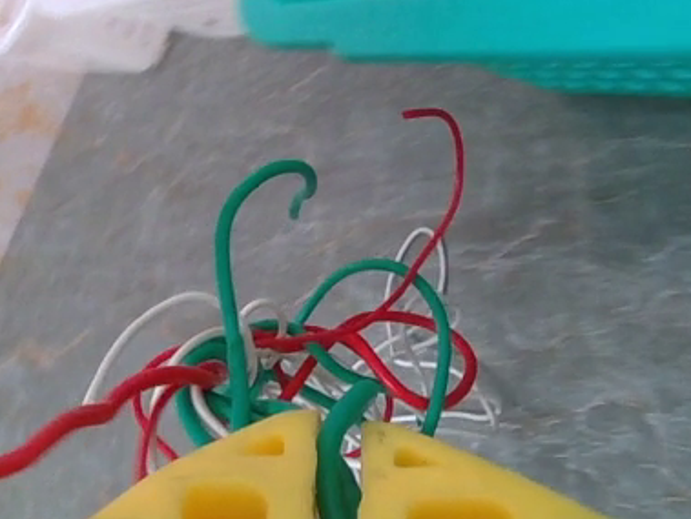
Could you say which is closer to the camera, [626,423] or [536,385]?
[626,423]

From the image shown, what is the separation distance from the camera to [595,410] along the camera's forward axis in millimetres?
201

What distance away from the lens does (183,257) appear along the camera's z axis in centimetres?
39.9

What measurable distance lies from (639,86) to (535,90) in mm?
54

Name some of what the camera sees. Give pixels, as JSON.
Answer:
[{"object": "white cable", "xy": [137, 321]}, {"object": "green cable", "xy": [228, 286]}]

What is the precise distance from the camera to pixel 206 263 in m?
0.378

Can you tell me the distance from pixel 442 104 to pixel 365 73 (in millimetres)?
59

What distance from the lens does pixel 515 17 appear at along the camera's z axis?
0.119m

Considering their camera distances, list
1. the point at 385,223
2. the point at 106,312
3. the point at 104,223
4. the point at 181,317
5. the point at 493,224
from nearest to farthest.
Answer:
the point at 493,224
the point at 385,223
the point at 181,317
the point at 106,312
the point at 104,223

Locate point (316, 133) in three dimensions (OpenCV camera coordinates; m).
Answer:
(-0.014, -0.061, 0.340)

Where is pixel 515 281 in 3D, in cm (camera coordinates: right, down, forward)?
(5.5, 0.7, 23.3)

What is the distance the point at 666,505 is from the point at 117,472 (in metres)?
0.282

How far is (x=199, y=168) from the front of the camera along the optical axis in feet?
1.372

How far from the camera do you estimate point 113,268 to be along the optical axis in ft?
1.508

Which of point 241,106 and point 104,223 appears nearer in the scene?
point 241,106

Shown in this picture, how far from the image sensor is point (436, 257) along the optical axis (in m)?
0.261

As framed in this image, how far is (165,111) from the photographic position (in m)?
0.482

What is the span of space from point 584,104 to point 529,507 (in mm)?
188
